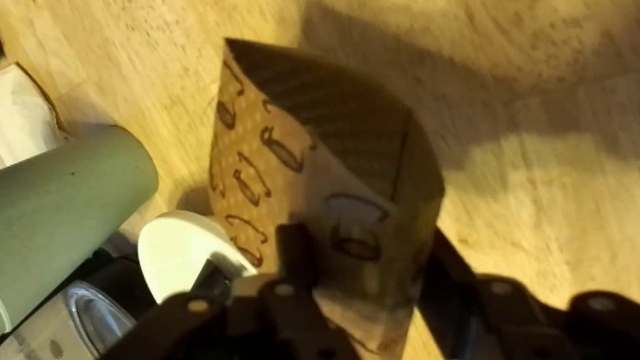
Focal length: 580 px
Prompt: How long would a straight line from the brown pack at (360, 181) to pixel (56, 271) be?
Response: 26.5cm

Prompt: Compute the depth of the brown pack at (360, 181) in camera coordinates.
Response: 14.6cm

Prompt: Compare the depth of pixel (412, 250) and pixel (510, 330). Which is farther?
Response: pixel (412, 250)

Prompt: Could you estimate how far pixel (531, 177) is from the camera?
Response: 22.7cm

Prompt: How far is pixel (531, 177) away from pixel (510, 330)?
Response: 13.0cm

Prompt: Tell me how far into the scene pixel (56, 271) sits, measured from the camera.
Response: 34.0cm

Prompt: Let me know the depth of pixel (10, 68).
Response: 43.7cm

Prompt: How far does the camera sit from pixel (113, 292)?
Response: 43.2cm

